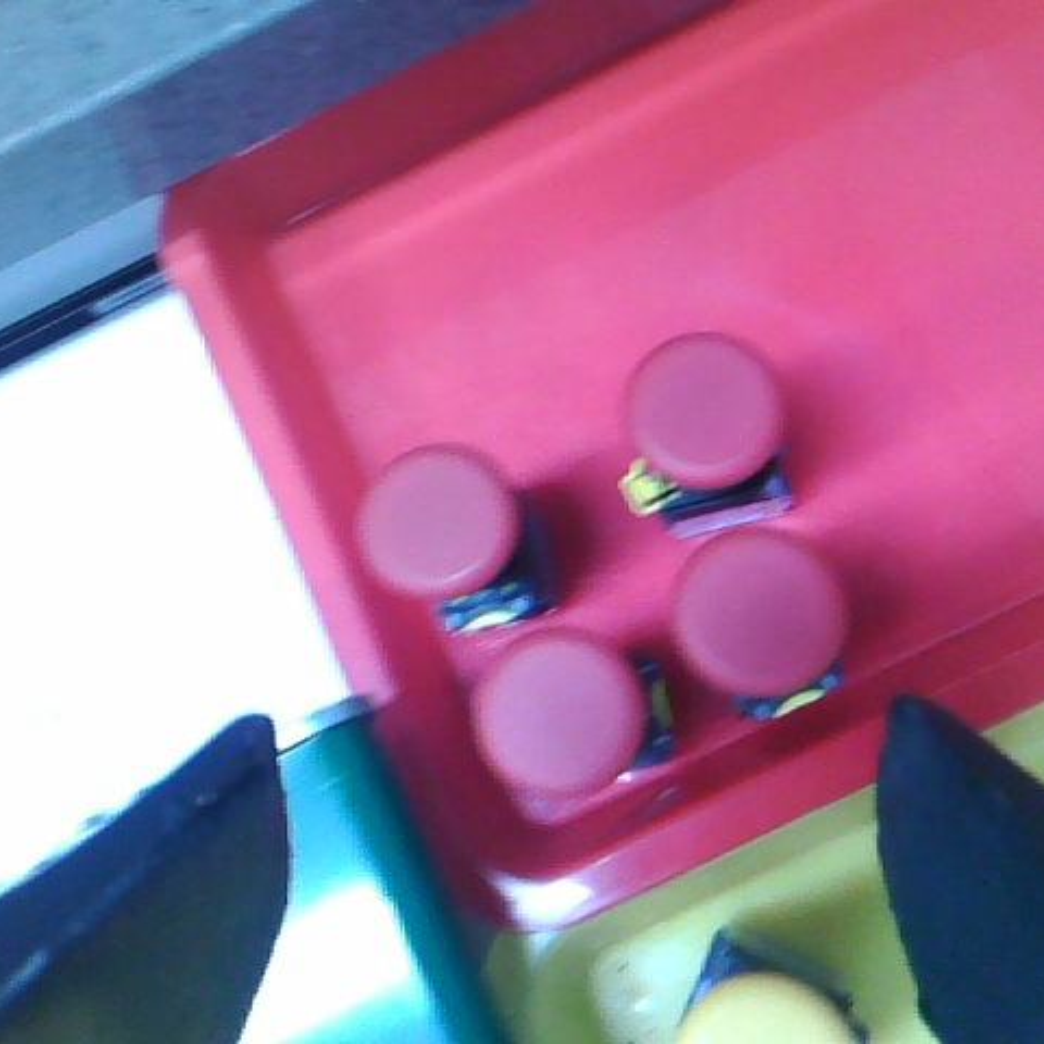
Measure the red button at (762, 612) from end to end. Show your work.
True span ~ 3.8 cm
Opposite edges: (675, 612), (847, 612)
Span in pixels = 847 - 675 = 172 px
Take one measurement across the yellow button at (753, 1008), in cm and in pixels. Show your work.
True span ~ 3.0 cm
Opposite edges: (692, 1008), (838, 1008)
Span in pixels = 838 - 692 = 146 px
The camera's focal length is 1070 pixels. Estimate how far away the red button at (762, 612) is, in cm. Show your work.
Depth = focal length * true span / span in pixels = 1070 * 3.8 / 172 = 23.6 cm
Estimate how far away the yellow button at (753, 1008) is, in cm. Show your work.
Depth = focal length * true span / span in pixels = 1070 * 3.0 / 146 = 22.0 cm
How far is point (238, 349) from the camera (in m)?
0.324
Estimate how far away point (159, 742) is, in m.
0.332
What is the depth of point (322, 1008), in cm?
23.8
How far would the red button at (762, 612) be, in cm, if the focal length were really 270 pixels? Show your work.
Depth = focal length * true span / span in pixels = 270 * 3.8 / 172 = 6.0 cm
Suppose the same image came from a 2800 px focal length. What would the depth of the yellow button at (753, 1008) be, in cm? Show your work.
Depth = focal length * true span / span in pixels = 2800 * 3.0 / 146 = 57.5 cm
